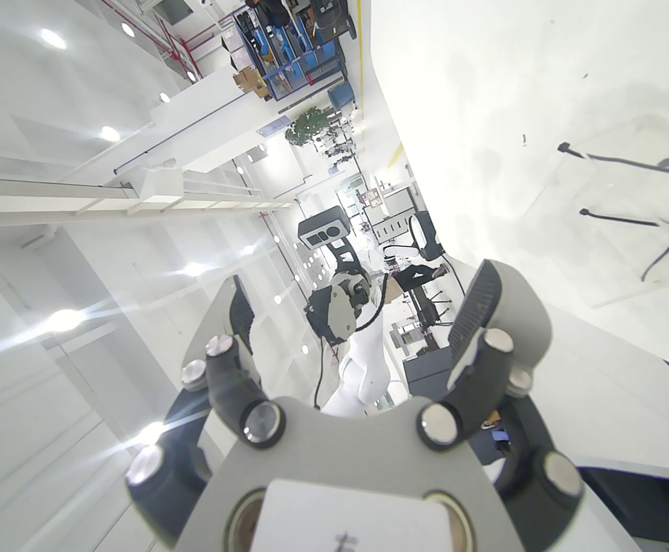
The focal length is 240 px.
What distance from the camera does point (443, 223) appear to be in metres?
0.62

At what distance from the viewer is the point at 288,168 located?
6.68 meters

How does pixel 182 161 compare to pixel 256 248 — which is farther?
pixel 256 248

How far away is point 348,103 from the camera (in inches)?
180.72

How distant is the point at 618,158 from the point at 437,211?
1.512 ft

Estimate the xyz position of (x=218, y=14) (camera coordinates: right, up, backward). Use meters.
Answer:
(-2.522, 4.515, -4.323)

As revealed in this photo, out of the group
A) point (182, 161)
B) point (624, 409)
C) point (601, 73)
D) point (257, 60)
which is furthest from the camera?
point (182, 161)

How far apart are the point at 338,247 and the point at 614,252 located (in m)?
0.29

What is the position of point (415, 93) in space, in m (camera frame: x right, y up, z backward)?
(0.115, 0.310, -0.439)

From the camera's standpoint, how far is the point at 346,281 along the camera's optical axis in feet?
1.00

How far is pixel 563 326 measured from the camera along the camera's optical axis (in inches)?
57.63

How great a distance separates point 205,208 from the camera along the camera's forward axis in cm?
583.4

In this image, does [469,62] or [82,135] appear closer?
[469,62]

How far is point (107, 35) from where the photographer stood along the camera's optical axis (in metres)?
4.17

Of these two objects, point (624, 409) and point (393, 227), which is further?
point (393, 227)

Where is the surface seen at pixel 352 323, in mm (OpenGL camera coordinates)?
(-3, -73, -263)

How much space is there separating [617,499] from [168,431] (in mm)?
613

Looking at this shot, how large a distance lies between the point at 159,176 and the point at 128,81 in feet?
6.47

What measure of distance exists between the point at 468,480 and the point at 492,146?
335 mm

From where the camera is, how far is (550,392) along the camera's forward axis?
2.01 metres

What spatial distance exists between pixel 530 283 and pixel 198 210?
269.48 inches

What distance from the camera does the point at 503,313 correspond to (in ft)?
0.24

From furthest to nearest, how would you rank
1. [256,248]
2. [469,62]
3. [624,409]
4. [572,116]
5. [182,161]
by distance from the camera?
[256,248] → [182,161] → [624,409] → [469,62] → [572,116]
